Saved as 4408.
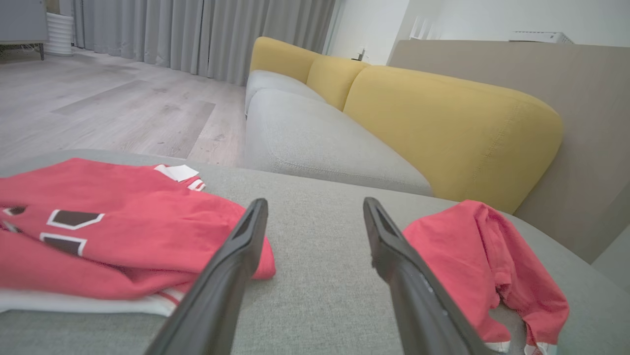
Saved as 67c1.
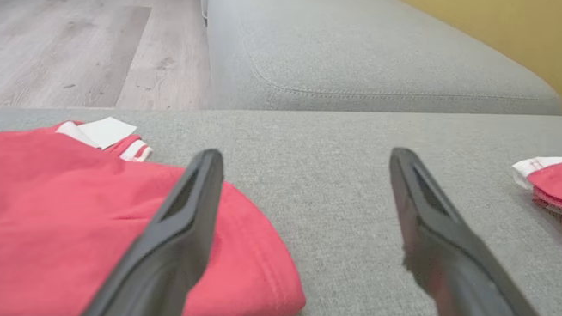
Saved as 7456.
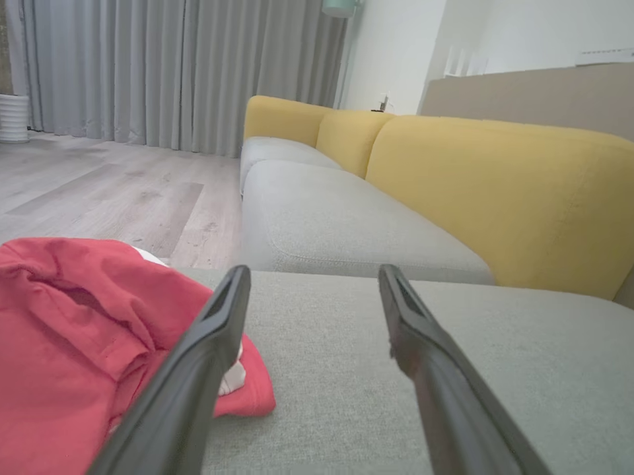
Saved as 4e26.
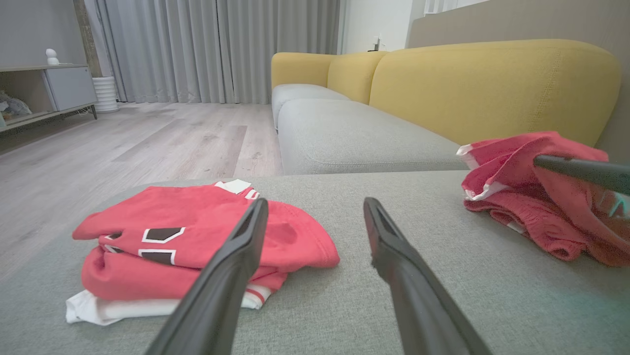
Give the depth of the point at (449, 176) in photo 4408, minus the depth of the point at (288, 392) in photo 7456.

52.8 cm.

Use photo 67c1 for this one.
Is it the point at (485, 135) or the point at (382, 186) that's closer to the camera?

The point at (382, 186).

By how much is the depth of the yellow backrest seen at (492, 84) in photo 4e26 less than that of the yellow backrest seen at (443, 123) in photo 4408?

11.1 cm.

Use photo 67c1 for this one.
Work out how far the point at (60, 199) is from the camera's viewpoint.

21.9 cm.

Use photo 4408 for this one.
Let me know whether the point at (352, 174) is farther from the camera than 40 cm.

Yes.

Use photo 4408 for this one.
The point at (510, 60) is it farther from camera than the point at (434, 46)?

No.

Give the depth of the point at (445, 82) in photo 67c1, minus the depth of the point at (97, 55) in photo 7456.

-237.1 cm.

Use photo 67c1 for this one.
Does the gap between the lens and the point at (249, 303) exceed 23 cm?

No.

